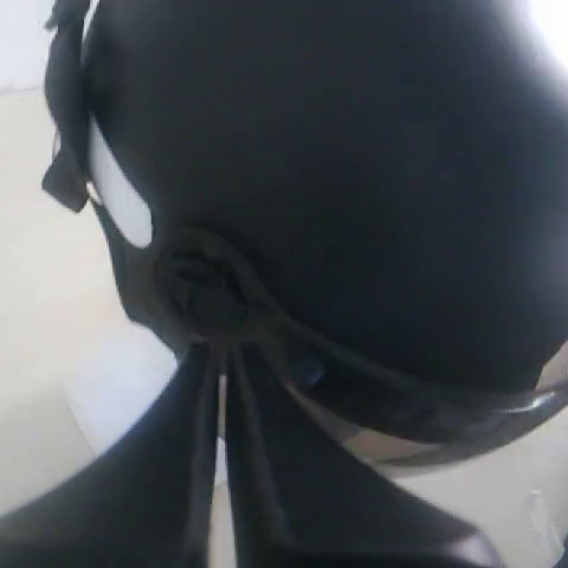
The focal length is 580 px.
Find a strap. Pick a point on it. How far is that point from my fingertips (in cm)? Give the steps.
Where the fingertips would meet: at (234, 412), depth ≈ 12.0 cm
Strap: at (69, 115), depth ≈ 20.9 cm
Ahead = object depth − fingertip depth = 20.9 − 12.0 = 8.9 cm
Right of the fingertips ≈ -5.8 cm
Down from the fingertips ≈ -8.3 cm
Distance = √(ahead² + right² + down²) = √(8.9² + (-5.8)² + (-8.3)²) = 13.5 cm
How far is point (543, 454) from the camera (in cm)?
56.1
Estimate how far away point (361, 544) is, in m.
0.051
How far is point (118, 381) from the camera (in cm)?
48.8
